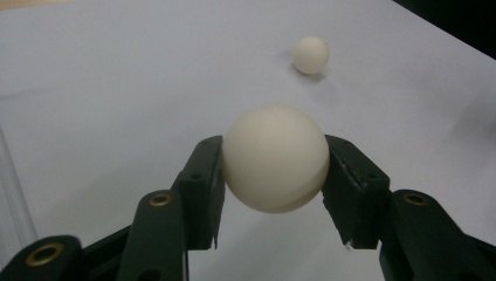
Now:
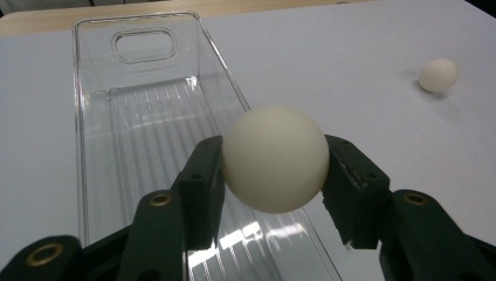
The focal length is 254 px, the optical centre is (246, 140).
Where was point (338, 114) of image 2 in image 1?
[197, 119]
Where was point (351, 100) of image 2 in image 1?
[215, 98]
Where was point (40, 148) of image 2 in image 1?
out of view
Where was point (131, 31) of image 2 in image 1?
out of view
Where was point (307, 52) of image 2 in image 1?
[163, 43]
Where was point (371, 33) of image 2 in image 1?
[247, 12]
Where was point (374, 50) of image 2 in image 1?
[249, 32]
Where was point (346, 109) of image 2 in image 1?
[208, 111]
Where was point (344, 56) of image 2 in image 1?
[212, 43]
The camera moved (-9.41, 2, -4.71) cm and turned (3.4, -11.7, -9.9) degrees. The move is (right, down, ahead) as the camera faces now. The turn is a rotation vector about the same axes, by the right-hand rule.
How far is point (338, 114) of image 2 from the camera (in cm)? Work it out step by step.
In image 1: (197, 119)
Lens distortion: small
Without the rotation = (197, 119) rotated by (-3.4, 11.7, 9.9) degrees = (252, 131)
Disparity in x = 252 - 338 = -86 px
Pixels from centre = 252 - 246 = 6 px
Depth = (focal length * move right - pixels from centre * move ahead) / disparity = (254 * (-9.41) - 6 * (-4.71)) / (-86) = (-2390.14 - (-28.26)) / (-86) = -2361.88 / (-86) = 27.5 cm
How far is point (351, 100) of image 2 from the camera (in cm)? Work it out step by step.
In image 1: (215, 98)
Lens distortion: small
Without the rotation = (215, 98) rotated by (-3.4, 11.7, 9.9) degrees = (273, 113)
Disparity in x = 273 - 351 = -78 px
Pixels from centre = 273 - 246 = 27 px
Depth = (focal length * move right - pixels from centre * move ahead) / disparity = (254 * (-9.41) - 27 * (-4.71)) / (-78) = (-2390.14 - (-127.17)) / (-78) = -2262.97 / (-78) = 29.0 cm
